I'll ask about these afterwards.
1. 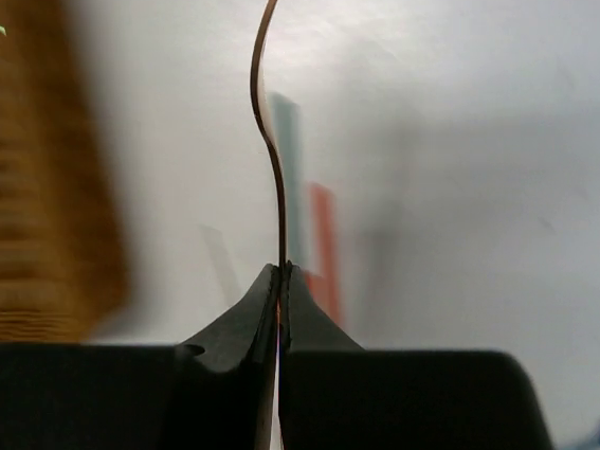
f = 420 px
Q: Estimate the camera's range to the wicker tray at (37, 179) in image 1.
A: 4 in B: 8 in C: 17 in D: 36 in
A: B
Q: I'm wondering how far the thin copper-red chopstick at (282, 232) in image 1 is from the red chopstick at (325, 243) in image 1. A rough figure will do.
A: 1 in
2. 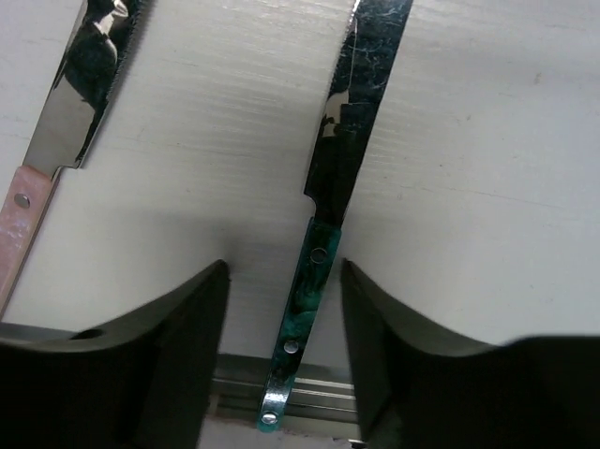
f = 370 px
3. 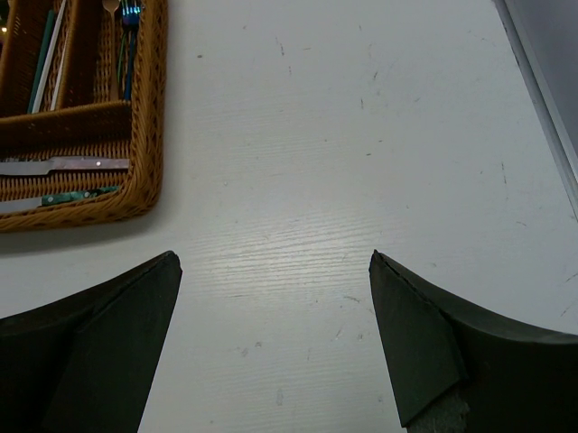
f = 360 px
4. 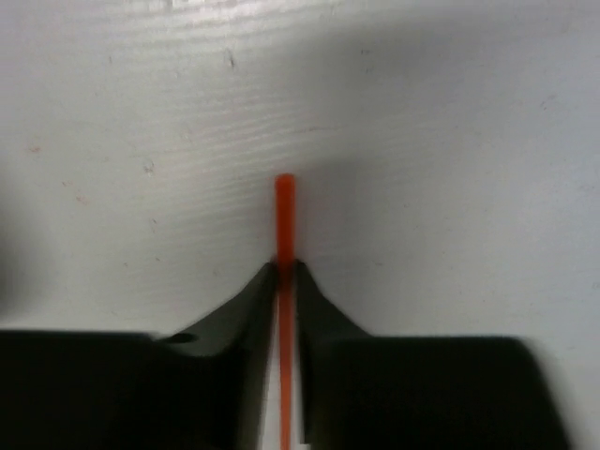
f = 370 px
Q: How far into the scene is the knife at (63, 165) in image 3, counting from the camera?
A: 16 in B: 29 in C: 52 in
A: A
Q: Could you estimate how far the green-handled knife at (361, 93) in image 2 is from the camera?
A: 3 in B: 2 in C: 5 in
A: C
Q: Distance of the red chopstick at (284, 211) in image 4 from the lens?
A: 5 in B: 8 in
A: A
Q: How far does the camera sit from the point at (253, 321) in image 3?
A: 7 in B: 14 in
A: B
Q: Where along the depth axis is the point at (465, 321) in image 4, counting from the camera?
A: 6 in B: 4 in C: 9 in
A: A
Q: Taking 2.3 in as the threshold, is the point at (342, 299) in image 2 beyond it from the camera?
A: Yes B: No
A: A
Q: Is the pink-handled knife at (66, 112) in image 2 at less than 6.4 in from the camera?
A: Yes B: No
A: A
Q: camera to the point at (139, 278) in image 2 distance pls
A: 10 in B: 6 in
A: B
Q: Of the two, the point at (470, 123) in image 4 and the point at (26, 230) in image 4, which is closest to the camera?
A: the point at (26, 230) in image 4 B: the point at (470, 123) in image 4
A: B
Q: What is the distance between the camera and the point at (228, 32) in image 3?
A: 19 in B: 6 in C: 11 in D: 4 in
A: A
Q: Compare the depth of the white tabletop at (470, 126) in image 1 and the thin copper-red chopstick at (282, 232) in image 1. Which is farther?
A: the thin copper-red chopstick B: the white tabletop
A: A
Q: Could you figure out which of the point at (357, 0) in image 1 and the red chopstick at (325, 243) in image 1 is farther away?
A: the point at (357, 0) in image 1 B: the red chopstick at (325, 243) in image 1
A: B
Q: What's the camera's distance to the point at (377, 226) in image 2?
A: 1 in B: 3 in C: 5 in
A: C
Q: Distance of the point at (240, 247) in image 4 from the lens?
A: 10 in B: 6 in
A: B
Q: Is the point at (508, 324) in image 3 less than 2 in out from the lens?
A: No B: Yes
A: A
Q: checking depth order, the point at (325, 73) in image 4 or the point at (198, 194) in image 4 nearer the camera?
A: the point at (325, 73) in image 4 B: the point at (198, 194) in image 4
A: A
